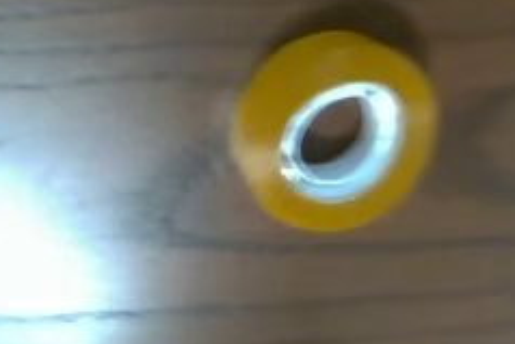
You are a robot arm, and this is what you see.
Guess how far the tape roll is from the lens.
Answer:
191 mm
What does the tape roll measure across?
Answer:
55 mm
